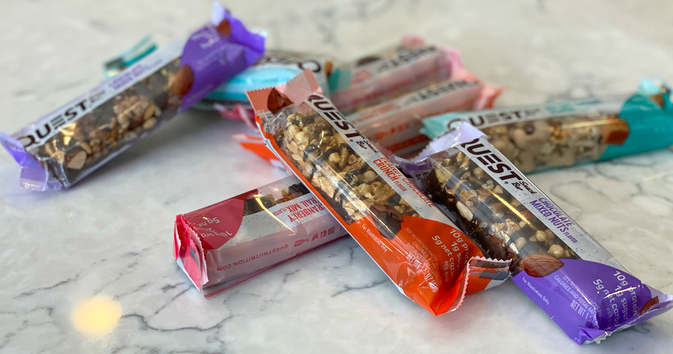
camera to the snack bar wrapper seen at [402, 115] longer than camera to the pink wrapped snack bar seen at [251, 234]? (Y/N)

Y

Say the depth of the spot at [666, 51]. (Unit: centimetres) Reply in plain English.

Depth: 60.2 cm.

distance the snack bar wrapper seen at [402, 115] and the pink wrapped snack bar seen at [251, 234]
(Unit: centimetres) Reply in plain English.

Looks like 14.5 cm.

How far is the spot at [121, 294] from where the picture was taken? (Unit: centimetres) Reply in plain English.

Somewhere near 38.6 cm.

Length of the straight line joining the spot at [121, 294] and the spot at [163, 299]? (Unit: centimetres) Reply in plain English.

Straight line: 2.0 cm.

